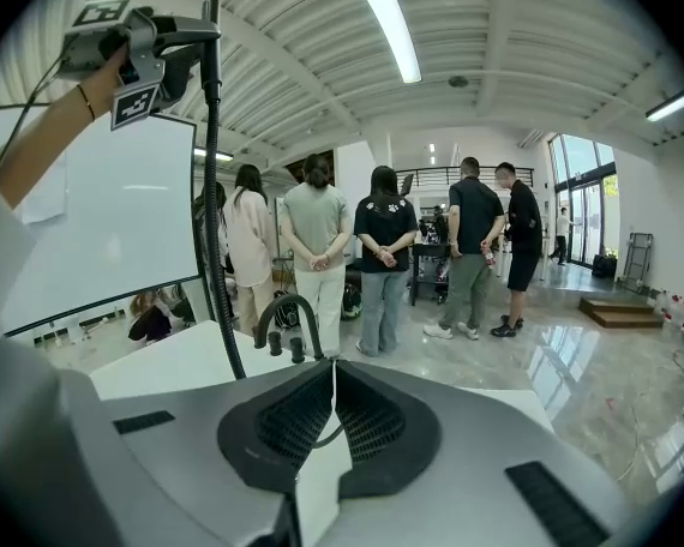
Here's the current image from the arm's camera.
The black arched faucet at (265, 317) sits 36 centimetres from the camera.
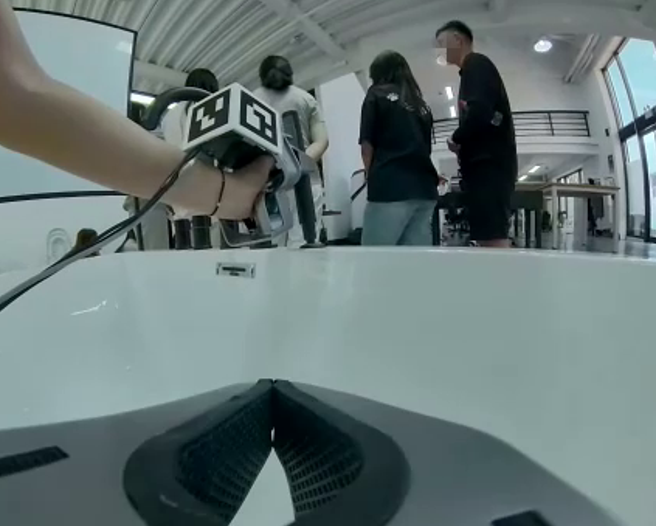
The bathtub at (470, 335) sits 25 centimetres from the camera.
